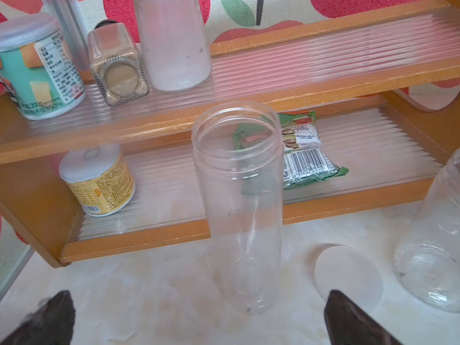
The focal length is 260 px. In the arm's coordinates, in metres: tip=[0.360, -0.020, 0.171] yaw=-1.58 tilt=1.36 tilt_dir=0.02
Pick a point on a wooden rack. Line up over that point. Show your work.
Wooden rack: pixel (116, 133)
Spot straight below the gripper: below the image
Gap right in the image ≈ -0.066 m
Gap up in the image ≈ 0.121 m
Image right, in the arm's axes = (cos(yaw), sin(yaw)) = (cos(-1.58), sin(-1.58)) = (-0.009, -1.000)
Image up, in the arm's axes = (-sin(yaw), cos(yaw)) = (1.000, -0.009)
Move = gap right × image right + gap up × image up = -0.066 × (-0.009, -1.000) + 0.121 × (1.000, -0.009) = (0.122, 0.065) m
Target = tip + move = (0.360, -0.020) + (0.122, 0.065) = (0.482, 0.045) m
Length of the move = √(0.122² + 0.065²) = 0.138 m
Lined up before the move (within 0.02 m)? 0.138 ≥ 0.02, so no
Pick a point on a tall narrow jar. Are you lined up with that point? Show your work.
Tall narrow jar: pixel (237, 206)
Spot straight below the gripper: below the image
Gap right in the image ≈ 0.018 m
Gap up in the image ≈ 0.059 m
Image right, in the arm's axes = (cos(yaw), sin(yaw)) = (cos(-1.58), sin(-1.58)) = (-0.009, -1.000)
Image up, in the arm's axes = (-sin(yaw), cos(yaw)) = (1.000, -0.009)
Move = gap right × image right + gap up × image up = 0.018 × (-0.009, -1.000) + 0.059 × (1.000, -0.009) = (0.059, -0.019) m
Target = tip + move = (0.360, -0.020) + (0.059, -0.019) = (0.419, -0.039) m
Length of the move = √(0.059² + (-0.019)²) = 0.062 m
Lined up (within 0.02 m)? 0.062 ≥ 0.02, so no
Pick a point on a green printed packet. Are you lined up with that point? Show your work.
Green printed packet: pixel (306, 154)
Spot straight below the gripper: below the image
Gap right in the image ≈ 0.111 m
Gap up in the image ≈ 0.197 m
Image right, in the arm's axes = (cos(yaw), sin(yaw)) = (cos(-1.58), sin(-1.58)) = (-0.009, -1.000)
Image up, in the arm's axes = (-sin(yaw), cos(yaw)) = (1.000, -0.009)
Move = gap right × image right + gap up × image up = 0.111 × (-0.009, -1.000) + 0.197 × (1.000, -0.009) = (0.196, -0.113) m
Target = tip + move = (0.360, -0.020) + (0.196, -0.113) = (0.556, -0.133) m
Length of the move = √(0.196² + (-0.113)²) = 0.226 m
Lined up (within 0.02 m)? 0.226 ≥ 0.02, so no
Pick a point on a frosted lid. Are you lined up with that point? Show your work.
Frosted lid: pixel (349, 277)
Spot straight below the gripper: below the image
Gap right in the image ≈ 0.118 m
Gap up in the image ≈ 0.080 m
Image right, in the arm's axes = (cos(yaw), sin(yaw)) = (cos(-1.58), sin(-1.58)) = (-0.009, -1.000)
Image up, in the arm's axes = (-sin(yaw), cos(yaw)) = (1.000, -0.009)
Move = gap right × image right + gap up × image up = 0.118 × (-0.009, -1.000) + 0.080 × (1.000, -0.009) = (0.079, -0.119) m
Target = tip + move = (0.360, -0.020) + (0.079, -0.119) = (0.439, -0.139) m
Length of the move = √(0.079² + (-0.119)²) = 0.143 m
Lined up (within 0.02 m)? 0.143 ≥ 0.02, so no
